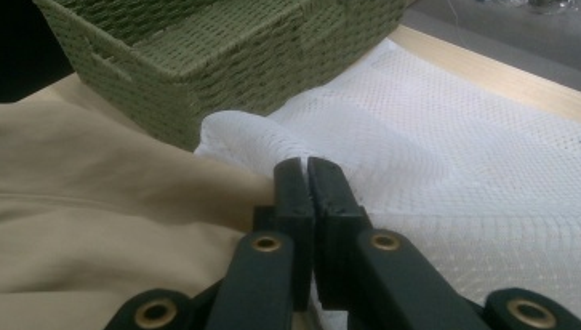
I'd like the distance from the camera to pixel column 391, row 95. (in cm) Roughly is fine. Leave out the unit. 41
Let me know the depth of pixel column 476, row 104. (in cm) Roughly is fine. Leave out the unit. 40
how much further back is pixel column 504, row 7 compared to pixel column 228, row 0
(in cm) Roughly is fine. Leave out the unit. 114
